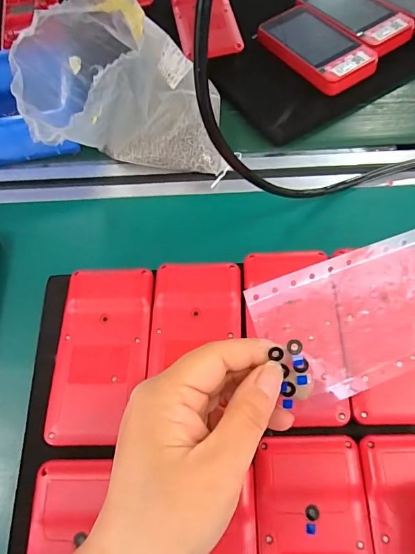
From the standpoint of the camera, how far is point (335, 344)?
197 millimetres

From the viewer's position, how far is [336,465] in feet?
0.742

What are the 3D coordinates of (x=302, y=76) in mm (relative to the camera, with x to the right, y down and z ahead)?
(94, -197, 379)

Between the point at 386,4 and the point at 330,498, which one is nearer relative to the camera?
the point at 330,498

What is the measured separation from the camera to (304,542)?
21.3cm

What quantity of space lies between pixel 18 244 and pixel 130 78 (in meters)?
0.170

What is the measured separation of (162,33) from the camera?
11.96 inches

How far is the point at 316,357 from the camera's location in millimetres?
195

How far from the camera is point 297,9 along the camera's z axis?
41.7cm

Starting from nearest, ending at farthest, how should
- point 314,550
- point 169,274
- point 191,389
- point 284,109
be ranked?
1. point 191,389
2. point 314,550
3. point 169,274
4. point 284,109

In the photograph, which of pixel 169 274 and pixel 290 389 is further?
pixel 169 274

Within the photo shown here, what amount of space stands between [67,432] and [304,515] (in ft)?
0.491

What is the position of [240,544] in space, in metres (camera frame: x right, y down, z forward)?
(0.019, 0.148, 0.218)

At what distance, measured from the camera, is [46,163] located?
0.388 meters

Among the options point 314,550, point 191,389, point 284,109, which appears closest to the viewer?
point 191,389

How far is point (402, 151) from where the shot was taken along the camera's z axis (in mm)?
352

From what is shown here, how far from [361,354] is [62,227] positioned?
0.276 metres

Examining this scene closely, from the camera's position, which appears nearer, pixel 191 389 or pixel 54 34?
pixel 191 389

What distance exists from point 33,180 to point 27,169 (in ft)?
0.049

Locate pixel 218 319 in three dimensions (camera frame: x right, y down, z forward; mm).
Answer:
(8, 29, 272)

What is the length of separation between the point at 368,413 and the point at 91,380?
0.582ft

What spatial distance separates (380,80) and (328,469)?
370 mm

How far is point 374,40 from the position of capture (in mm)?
374
